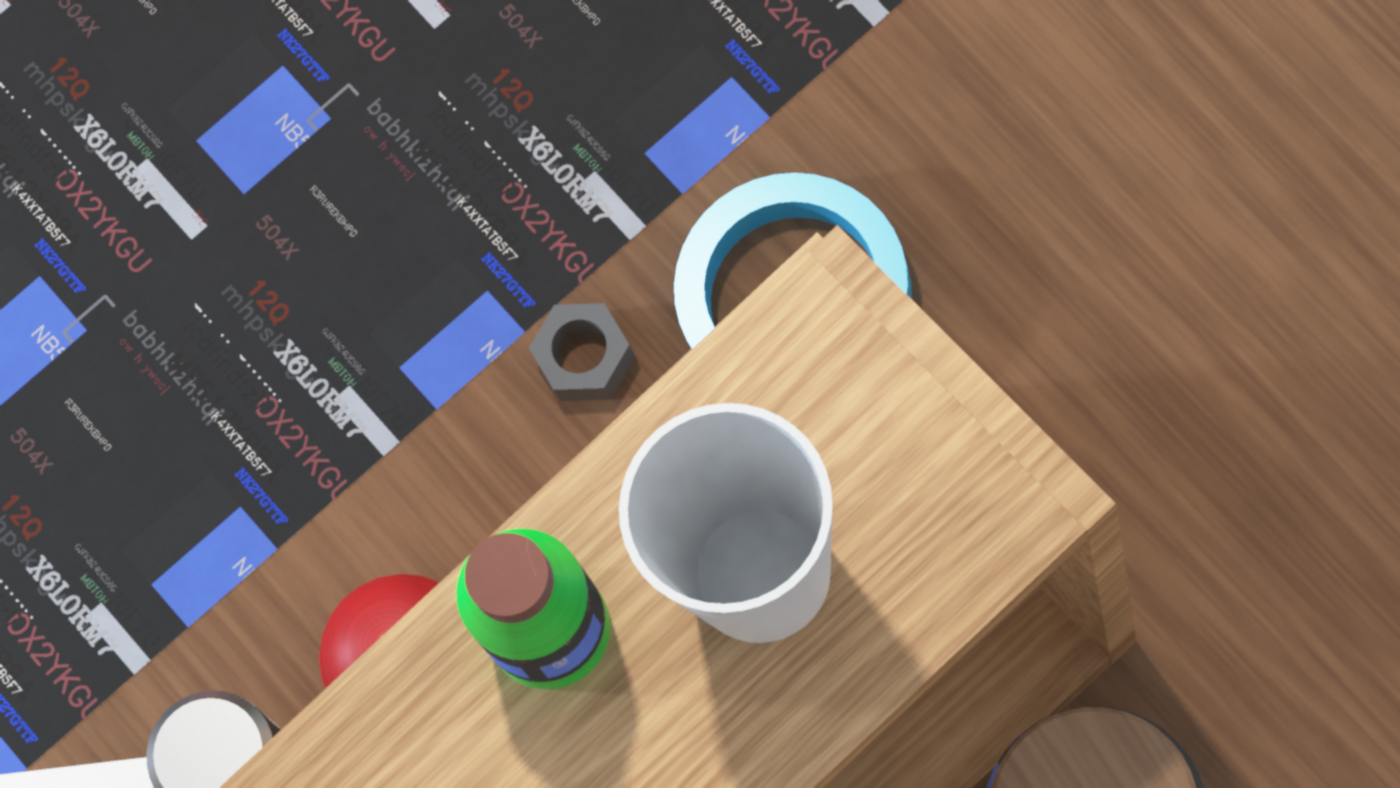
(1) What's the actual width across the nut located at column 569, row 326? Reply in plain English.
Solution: Measured across, the nut located at column 569, row 326 comes to 4 cm.
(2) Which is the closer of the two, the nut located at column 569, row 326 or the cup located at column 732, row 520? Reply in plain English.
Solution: Of the nut located at column 569, row 326 and the cup located at column 732, row 520, the one in front from the camera's view is the cup.
